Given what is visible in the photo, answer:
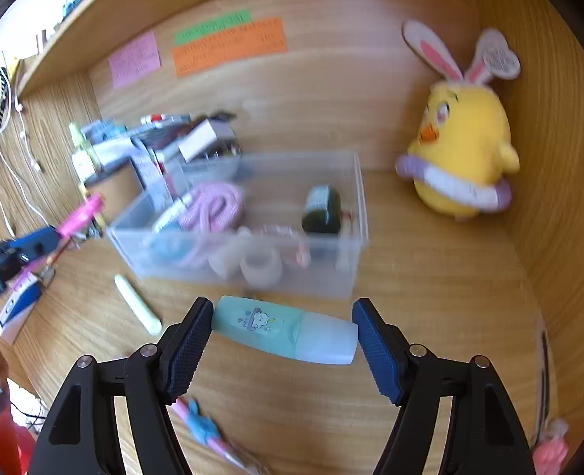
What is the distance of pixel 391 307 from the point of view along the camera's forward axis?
192mm

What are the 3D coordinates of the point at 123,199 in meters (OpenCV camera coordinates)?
(-0.257, -0.060, 0.300)

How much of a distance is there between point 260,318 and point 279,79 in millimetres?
360

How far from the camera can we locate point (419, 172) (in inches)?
9.01

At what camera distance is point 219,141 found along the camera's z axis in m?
0.358

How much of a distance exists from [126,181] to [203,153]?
135 mm

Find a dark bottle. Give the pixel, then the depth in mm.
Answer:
(321, 210), 241 mm

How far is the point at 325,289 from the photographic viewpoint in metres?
0.201

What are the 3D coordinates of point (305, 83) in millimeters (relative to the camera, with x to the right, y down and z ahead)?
(24, -240, 319)

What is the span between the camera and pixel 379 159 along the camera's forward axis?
0.375m

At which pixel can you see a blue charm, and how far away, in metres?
(205,427), 0.121 metres

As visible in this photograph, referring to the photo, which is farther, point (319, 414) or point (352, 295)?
point (352, 295)

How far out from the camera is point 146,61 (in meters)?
0.307

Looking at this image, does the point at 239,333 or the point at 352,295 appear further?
the point at 352,295

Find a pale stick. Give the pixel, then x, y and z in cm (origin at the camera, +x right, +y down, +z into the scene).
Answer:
(137,305), at (-16.2, 7.1, 20.7)

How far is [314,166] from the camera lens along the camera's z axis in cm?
28.5

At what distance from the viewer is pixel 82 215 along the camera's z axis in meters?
0.149

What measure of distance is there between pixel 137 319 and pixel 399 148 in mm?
442

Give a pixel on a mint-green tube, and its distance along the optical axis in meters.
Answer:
[282, 328], 0.103 meters

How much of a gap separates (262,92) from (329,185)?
7.89 inches

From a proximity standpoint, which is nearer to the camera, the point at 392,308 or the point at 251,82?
the point at 392,308
